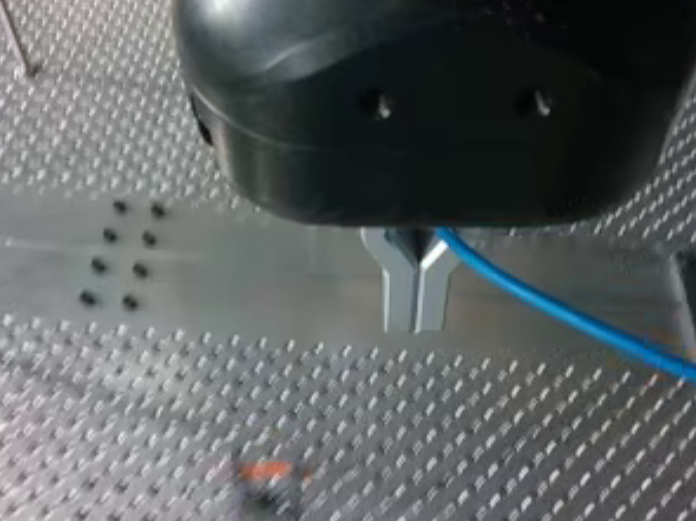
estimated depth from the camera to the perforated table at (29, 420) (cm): 46.7
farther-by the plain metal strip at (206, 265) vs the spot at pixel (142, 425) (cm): 8.2
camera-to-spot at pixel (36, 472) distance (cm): 44.8
